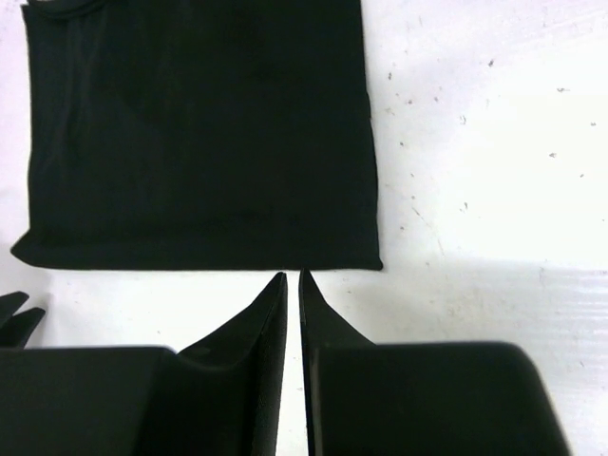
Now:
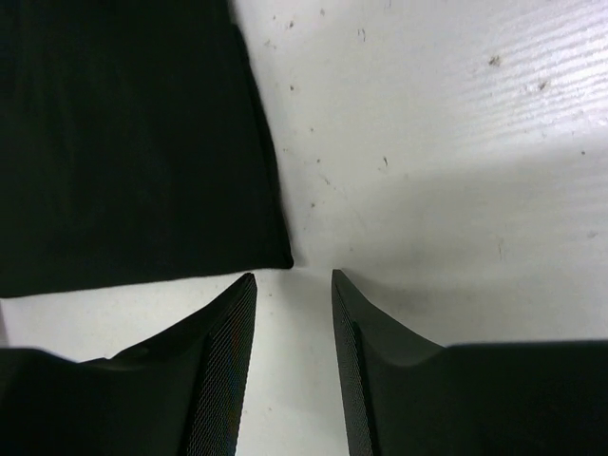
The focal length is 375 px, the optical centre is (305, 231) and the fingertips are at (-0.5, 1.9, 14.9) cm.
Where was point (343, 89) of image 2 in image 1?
[442, 152]
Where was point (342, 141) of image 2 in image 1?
[435, 186]
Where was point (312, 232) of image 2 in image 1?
[397, 247]
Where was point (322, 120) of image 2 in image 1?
[422, 170]
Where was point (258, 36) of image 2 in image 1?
[381, 104]
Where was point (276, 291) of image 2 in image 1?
[356, 288]
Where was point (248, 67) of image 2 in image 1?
[369, 123]
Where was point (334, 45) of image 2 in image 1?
[441, 122]
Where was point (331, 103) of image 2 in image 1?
[431, 159]
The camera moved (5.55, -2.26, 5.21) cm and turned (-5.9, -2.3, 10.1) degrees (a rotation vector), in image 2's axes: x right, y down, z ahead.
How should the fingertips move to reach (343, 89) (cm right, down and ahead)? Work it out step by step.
Match in image 1: (442, 152)
Lens distortion: small
Corrected for the turn = (442, 152) rotated by (5.9, 2.3, -10.1) degrees = (444, 84)
Parallax in x = 444 − 343 = 101 px
Pixels from centre = 444 − 305 = 139 px
Depth = (focal length × move right − pixels from centre × move ahead) / parallax = (375 × 5.55 − 139 × 5.21) / 101 = (2081.25 − 724.19) / 101 = 1357.06 / 101 = 13.4 cm
Right of the camera = (x − centre x) × depth / focal length = (343 − 305) × 13.4 / 375 = 1.4 cm
Down from the camera = (y − centre y) × depth / focal length = (89 − 231) × 13.4 / 375 = -5.1 cm
From the fingertips = (right, down, depth) − fingertips = (1.4, -5.1, 13.4) − (-0.5, 1.9, 14.9) = (1.9, -7.0, -1.5) cm
Between the fingers? no
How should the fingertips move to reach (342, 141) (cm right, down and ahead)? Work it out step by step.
Match in image 1: (435, 186)
Lens distortion: small
Corrected for the turn = (435, 186) rotated by (5.9, 2.3, -10.1) degrees = (441, 121)
Parallax in x = 441 − 342 = 99 px
Pixels from centre = 441 − 305 = 136 px
Depth = (focal length × move right − pixels from centre × move ahead) / parallax = (375 × 5.55 − 136 × 5.21) / 99 = (2081.25 − 708.56) / 99 = 1372.69 / 99 = 13.9 cm
Right of the camera = (x − centre x) × depth / focal length = (342 − 305) × 13.9 / 375 = 1.4 cm
Down from the camera = (y − centre y) × depth / focal length = (141 − 231) × 13.9 / 375 = -3.3 cm
From the fingertips = (right, down, depth) − fingertips = (1.4, -3.3, 13.9) − (-0.5, 1.9, 14.9) = (1.9, -5.2, -1.0) cm
Between the fingers? no
